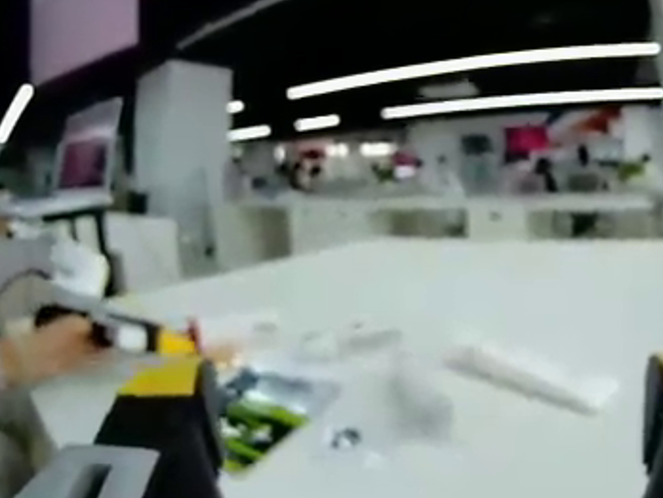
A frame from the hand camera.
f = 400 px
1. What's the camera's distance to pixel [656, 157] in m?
3.67 m
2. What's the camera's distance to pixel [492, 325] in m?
0.51 m
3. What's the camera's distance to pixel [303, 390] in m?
0.39 m
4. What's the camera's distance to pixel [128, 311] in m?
0.65 m
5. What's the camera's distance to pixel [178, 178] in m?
4.47 m
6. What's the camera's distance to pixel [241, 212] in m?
3.92 m
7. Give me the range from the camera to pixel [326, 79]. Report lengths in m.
5.07 m
